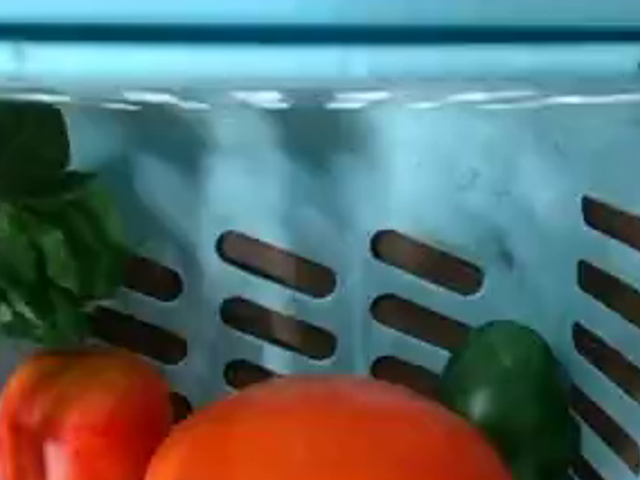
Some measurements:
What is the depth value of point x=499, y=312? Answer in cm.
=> I'd estimate 23.9 centimetres.
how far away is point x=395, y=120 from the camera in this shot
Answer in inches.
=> 9.1 inches.
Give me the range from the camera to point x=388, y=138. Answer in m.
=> Estimated at 0.232 metres.
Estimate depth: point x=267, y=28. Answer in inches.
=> It's roughly 3.2 inches from the lens.
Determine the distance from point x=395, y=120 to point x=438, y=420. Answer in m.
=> Somewhere around 0.104 metres.
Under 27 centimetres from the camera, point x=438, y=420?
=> Yes
